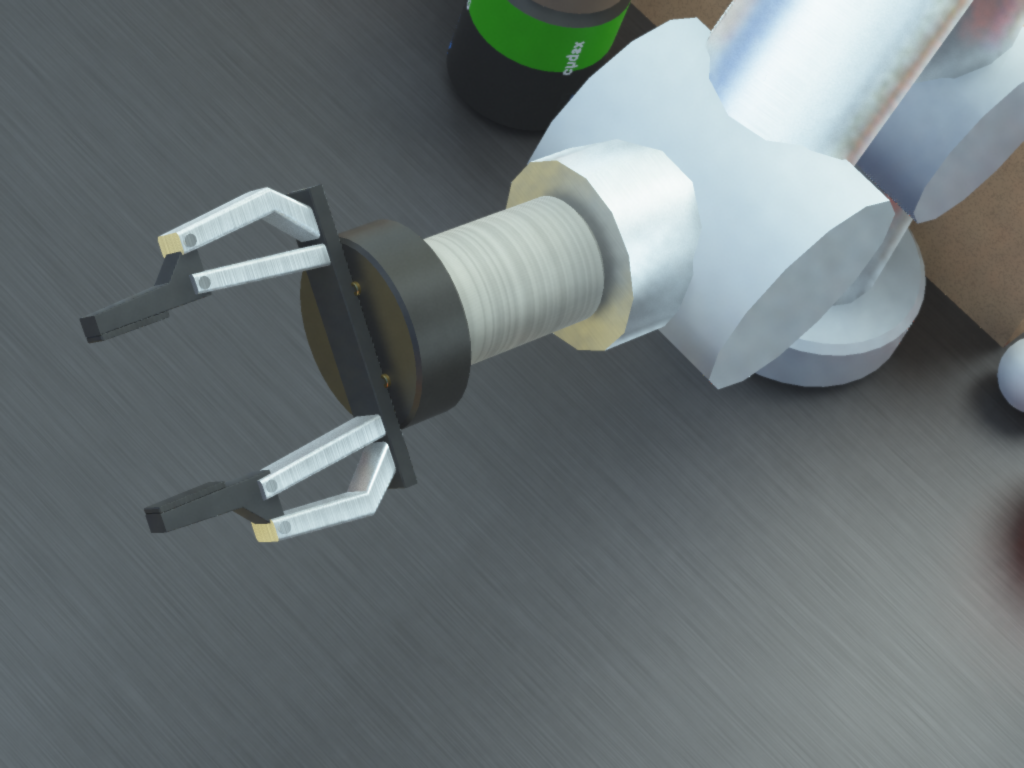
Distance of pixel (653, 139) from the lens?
Around 1.02 meters.
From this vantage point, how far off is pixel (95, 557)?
Around 1.21 meters.
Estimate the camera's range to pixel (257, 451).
Around 1.27 meters.
